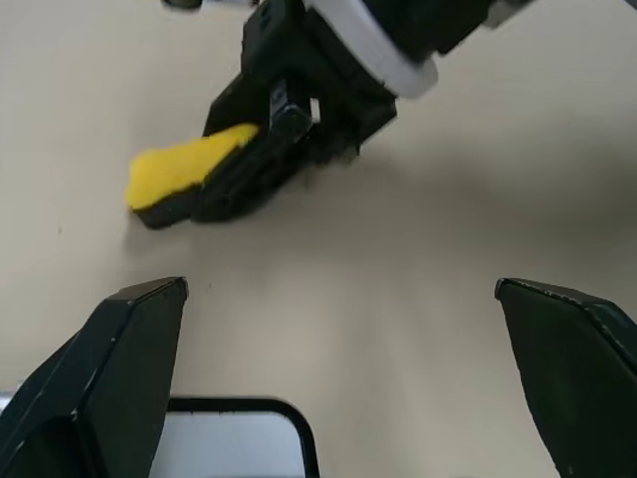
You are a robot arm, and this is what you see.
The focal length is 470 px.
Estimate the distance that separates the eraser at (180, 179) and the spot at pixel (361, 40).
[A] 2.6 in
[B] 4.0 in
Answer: B
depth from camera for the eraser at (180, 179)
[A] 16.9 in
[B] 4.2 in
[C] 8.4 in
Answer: C
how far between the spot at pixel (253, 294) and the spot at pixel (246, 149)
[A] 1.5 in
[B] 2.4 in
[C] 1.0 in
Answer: B
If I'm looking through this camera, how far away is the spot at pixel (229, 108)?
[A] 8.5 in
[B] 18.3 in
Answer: A
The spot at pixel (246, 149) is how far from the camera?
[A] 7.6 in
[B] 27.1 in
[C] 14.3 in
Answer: A
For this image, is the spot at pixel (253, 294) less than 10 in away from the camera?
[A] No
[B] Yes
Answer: B
